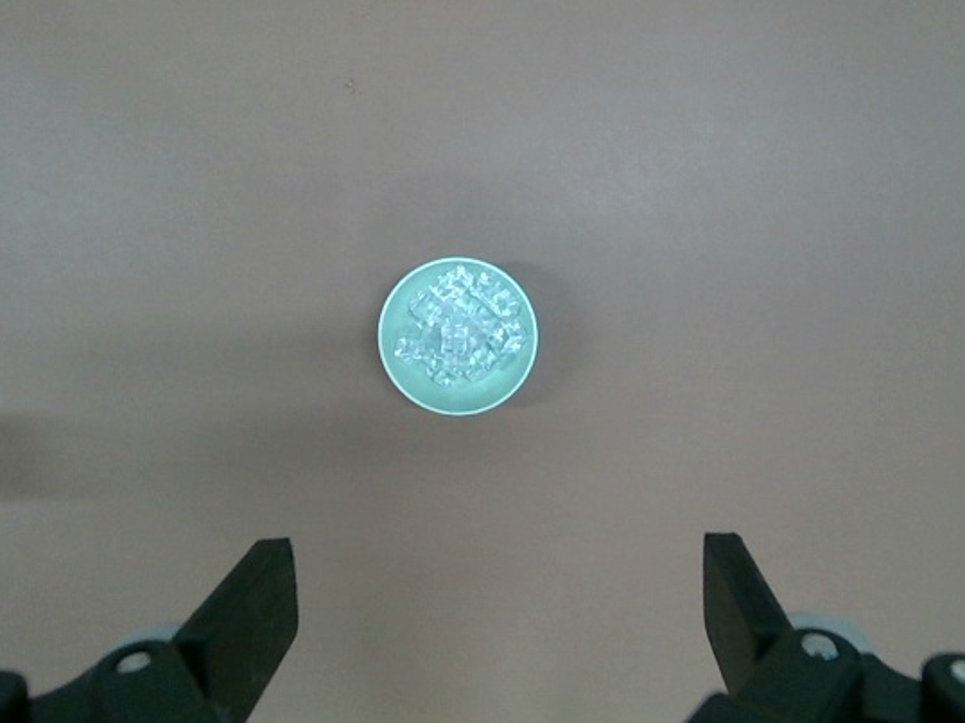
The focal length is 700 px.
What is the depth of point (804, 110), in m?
0.63
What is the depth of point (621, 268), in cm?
63.7
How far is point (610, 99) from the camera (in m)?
0.62
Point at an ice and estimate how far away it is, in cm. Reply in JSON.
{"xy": [461, 329], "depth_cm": 61.0}
